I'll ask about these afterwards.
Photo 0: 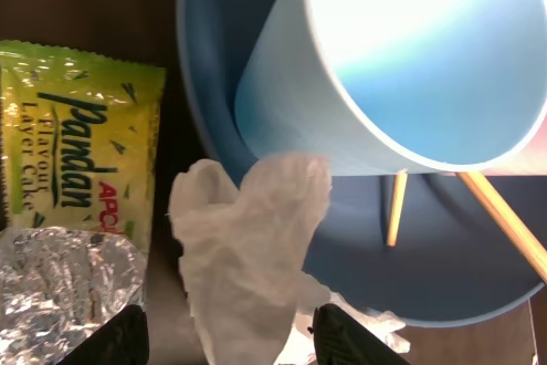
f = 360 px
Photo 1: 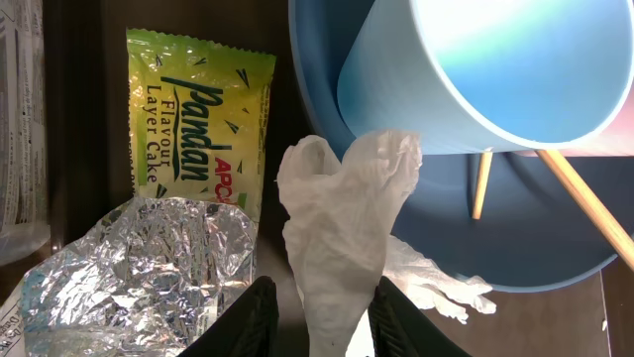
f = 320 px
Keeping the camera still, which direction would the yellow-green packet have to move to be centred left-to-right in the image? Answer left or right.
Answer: Right
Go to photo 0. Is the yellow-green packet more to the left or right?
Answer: Left
